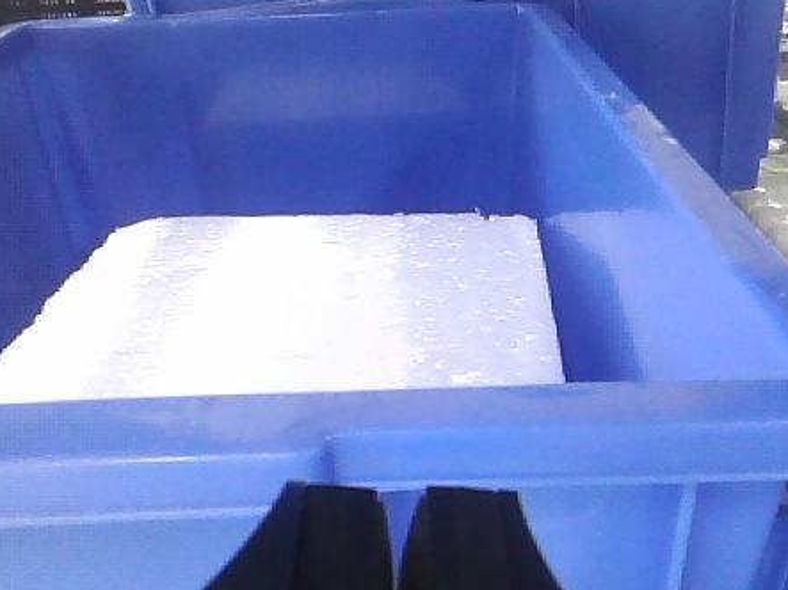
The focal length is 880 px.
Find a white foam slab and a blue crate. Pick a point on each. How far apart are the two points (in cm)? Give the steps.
White foam slab: at (276, 302), depth ≈ 41.7 cm
Blue crate: at (8, 542), depth ≈ 19.1 cm
Offset in the image plane ≈ 7.3 cm
Depth offset = 41.7 − 19.1 = 22.6 cm
Total distance = √(offset in the image plane² + depth offset²) = √(7.3² + 22.6²) = 23.7 cm
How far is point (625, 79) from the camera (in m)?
0.62
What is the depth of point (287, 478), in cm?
16.8
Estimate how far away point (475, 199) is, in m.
0.61
